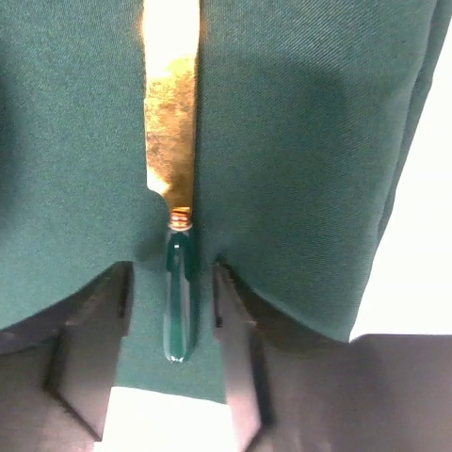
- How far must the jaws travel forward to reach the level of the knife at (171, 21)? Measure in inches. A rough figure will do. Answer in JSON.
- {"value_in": 1}
